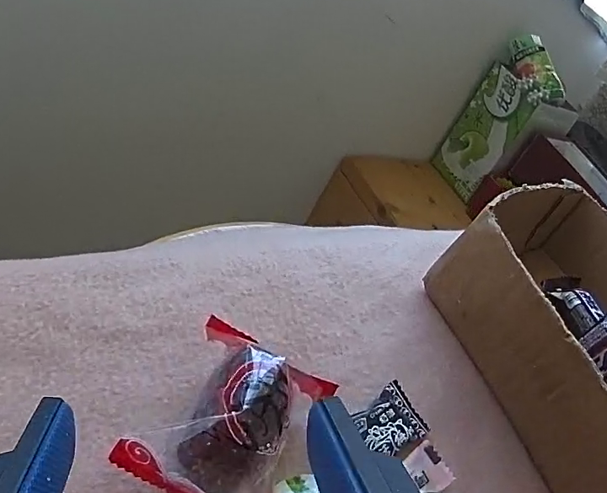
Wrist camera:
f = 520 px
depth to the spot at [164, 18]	52.1 cm
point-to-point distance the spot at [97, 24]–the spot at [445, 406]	48.9 cm
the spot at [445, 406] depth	23.3 cm
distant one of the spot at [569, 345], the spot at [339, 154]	the spot at [339, 154]
